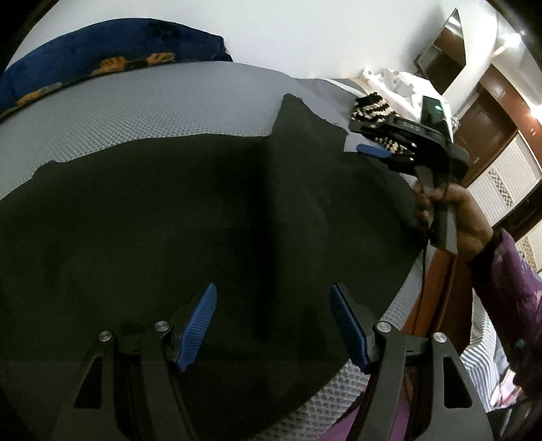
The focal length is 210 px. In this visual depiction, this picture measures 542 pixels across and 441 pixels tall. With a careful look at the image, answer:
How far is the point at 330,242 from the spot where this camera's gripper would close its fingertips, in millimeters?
75

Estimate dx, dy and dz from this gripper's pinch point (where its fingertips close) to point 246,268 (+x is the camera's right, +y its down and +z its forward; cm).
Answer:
(-1.7, -0.9, 0.5)

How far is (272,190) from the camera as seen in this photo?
16.9 cm

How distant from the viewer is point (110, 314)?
8.5 centimetres

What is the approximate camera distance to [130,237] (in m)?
0.113

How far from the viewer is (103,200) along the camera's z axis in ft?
0.376

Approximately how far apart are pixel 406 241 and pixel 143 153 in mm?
311

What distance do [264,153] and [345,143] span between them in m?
0.205

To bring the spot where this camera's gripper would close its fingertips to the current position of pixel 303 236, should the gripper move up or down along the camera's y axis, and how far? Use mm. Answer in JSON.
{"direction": "up", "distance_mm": 29}

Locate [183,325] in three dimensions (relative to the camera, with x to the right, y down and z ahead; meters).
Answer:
(-0.036, 0.039, 0.074)

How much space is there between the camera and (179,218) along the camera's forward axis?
135mm

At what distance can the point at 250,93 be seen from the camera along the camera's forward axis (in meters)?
0.310

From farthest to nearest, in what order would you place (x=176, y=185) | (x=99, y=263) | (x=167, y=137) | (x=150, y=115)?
1. (x=150, y=115)
2. (x=167, y=137)
3. (x=176, y=185)
4. (x=99, y=263)

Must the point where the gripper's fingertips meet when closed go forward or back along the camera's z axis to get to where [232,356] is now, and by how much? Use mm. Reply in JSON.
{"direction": "back", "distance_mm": 29}

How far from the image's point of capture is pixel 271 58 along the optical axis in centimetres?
47.6

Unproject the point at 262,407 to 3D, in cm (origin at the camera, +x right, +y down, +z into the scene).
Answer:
(-0.5, 10.4, 8.8)

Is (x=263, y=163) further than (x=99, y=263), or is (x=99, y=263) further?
(x=263, y=163)

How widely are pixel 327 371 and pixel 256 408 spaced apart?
0.178 feet

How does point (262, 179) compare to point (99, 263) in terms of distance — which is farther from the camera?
point (262, 179)

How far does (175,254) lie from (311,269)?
95mm

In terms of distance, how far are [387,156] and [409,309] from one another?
0.749 ft

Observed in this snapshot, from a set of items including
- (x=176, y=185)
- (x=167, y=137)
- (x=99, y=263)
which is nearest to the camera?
(x=99, y=263)

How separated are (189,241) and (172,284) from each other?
0.031 metres

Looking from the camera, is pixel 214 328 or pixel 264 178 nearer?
pixel 214 328

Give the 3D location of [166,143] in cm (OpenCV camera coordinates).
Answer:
(-9.4, -7.6, 15.8)

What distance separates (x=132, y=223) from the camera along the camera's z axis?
4.67 inches

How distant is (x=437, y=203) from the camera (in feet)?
0.657
